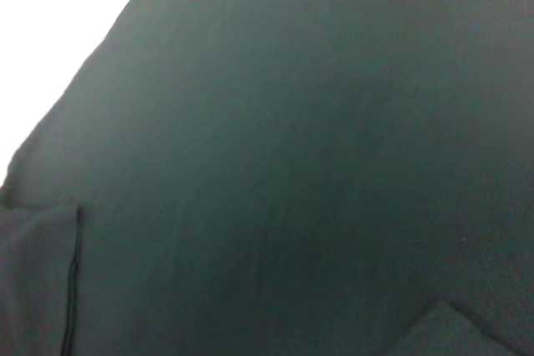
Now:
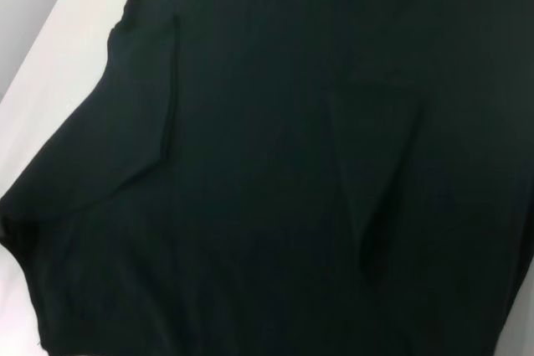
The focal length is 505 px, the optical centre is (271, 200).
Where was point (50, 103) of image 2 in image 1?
out of view
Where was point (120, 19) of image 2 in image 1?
out of view
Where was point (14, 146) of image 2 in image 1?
out of view
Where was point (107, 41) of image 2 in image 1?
out of view
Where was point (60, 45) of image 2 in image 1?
out of view
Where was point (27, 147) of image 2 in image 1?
out of view
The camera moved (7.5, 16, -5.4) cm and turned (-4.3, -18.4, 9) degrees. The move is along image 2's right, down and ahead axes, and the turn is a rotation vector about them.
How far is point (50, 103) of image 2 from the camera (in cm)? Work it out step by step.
Match in image 1: out of view, so can't triangulate
Depth by eye ≈ 60.5 cm
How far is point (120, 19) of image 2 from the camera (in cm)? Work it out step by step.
Match in image 1: out of view, so can't triangulate
Depth by eye ≈ 56.9 cm
